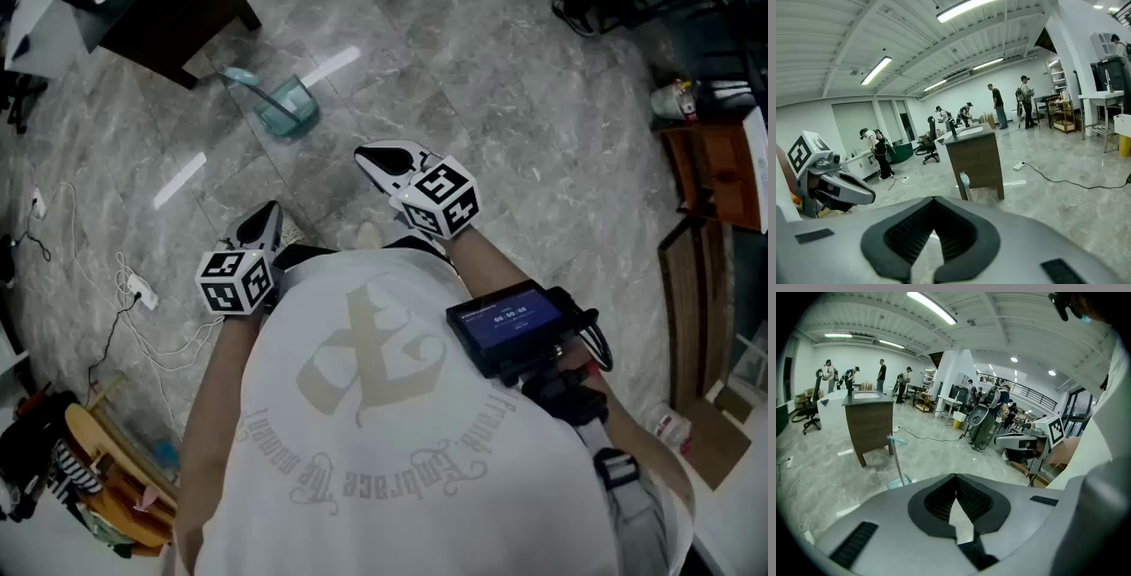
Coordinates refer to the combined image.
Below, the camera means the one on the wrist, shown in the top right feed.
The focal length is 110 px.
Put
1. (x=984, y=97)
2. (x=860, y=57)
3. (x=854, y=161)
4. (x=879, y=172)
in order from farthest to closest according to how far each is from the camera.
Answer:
(x=984, y=97)
(x=879, y=172)
(x=854, y=161)
(x=860, y=57)

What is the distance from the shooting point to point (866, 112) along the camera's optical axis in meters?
3.020

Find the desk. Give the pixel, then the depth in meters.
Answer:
(976, 156), 1.041 meters

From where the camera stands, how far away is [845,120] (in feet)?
7.768

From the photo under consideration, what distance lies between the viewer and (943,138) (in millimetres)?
2403

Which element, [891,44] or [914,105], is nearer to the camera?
[891,44]

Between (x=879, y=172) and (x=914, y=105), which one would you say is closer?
(x=879, y=172)

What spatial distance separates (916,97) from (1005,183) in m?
5.276

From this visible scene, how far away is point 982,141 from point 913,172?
1.984m

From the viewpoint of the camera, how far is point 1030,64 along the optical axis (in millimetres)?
3870

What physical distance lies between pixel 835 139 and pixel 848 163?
797mm

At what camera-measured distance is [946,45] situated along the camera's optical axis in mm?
2179

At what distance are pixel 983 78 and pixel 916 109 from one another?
131.89 inches

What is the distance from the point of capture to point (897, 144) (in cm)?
418.8

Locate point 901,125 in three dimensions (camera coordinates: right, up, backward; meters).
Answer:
(-2.118, 0.671, -4.351)

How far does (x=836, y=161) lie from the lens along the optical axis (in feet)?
0.565

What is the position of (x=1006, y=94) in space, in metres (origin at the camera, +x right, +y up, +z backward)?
(2.299, 2.007, -4.511)

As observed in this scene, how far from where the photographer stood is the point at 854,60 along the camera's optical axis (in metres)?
1.495
